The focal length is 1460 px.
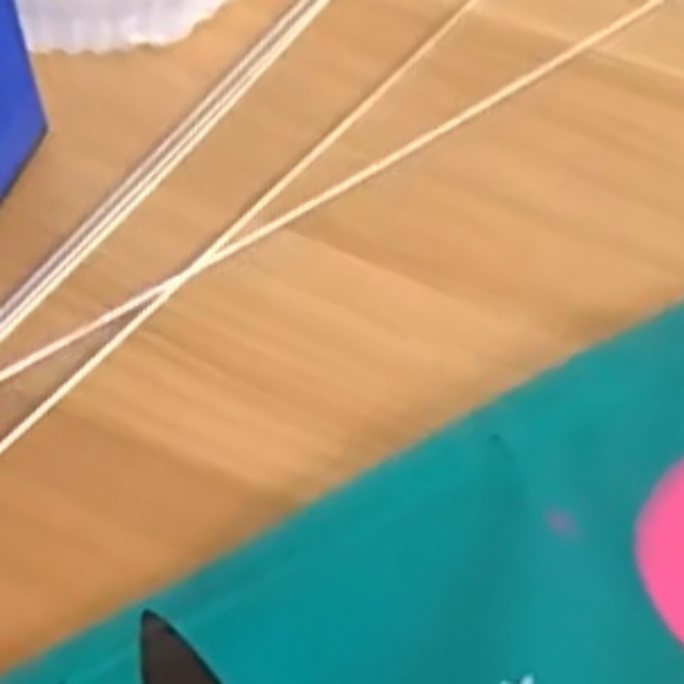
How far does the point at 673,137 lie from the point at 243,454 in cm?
22.5

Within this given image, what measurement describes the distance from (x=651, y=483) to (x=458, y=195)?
0.136 meters

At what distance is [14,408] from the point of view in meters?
0.523

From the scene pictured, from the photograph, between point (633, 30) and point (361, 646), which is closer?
point (361, 646)

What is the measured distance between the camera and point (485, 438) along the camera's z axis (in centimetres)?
51.2

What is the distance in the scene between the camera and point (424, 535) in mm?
486

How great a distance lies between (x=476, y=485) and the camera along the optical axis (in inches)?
19.63

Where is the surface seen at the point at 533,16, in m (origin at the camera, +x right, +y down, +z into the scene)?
(0.084, -0.143, 0.654)

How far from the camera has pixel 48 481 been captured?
0.504 meters

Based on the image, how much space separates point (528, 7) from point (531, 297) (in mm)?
163

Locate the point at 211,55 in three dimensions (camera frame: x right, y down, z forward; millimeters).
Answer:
(-57, -125, 637)

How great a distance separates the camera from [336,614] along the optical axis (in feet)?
1.543

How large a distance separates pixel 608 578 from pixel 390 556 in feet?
0.233

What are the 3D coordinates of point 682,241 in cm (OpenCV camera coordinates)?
(13.4, -4.0, 58.8)

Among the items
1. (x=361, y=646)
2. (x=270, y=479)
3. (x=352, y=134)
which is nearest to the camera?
(x=361, y=646)

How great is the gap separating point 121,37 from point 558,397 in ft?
0.830

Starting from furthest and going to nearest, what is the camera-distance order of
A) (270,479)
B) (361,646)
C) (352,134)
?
1. (352,134)
2. (270,479)
3. (361,646)

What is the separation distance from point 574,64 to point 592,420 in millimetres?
167

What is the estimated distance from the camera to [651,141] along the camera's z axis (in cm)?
60.4

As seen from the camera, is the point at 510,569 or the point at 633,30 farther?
the point at 633,30

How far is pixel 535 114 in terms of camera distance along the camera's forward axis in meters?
0.593

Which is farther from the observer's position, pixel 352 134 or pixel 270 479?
pixel 352 134

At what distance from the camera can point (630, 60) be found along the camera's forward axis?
2.022 feet
